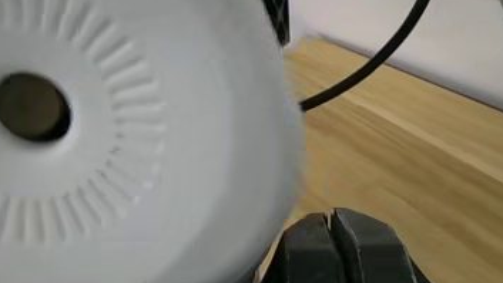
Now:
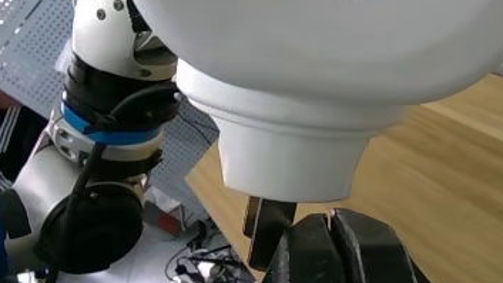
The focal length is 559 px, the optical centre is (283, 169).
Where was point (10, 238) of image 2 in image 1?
moved
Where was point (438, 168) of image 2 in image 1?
[413, 193]
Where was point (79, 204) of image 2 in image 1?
moved
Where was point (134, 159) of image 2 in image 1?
moved
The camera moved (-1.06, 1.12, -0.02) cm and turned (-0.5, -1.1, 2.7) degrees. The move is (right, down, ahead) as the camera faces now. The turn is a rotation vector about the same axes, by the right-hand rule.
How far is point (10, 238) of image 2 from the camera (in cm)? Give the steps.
Same point in image 1: it moved, so can't triangulate
Depth ≈ 32.3 cm
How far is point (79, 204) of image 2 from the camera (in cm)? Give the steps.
Same point in image 1: it moved, so can't triangulate
Depth ≈ 32.0 cm
